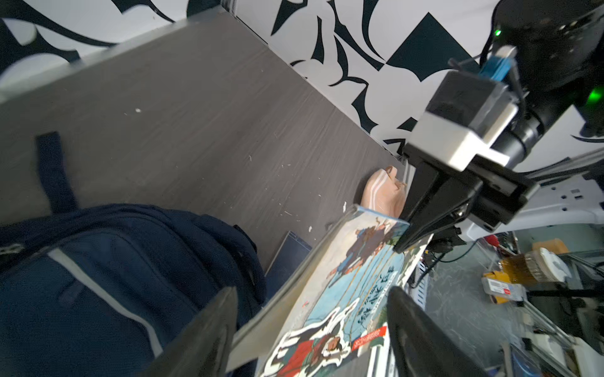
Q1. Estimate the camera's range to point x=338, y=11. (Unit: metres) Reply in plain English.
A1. The estimated depth of point x=338, y=11 from the camera is 0.558 metres.

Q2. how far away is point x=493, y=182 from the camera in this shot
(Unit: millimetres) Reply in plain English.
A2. From the lens, point x=493, y=182 is about 165 millimetres away.

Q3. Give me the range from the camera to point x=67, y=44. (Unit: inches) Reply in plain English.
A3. From the viewpoint of this photo, point x=67, y=44 is 14.7 inches away.

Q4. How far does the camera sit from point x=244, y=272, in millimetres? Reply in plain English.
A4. Point x=244, y=272 appears at a camera distance of 309 millimetres.

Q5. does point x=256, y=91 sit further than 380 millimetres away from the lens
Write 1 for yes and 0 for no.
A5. 1

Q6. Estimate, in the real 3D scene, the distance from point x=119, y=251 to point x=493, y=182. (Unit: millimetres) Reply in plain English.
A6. The straight-line distance between point x=119, y=251 and point x=493, y=182 is 380 millimetres.

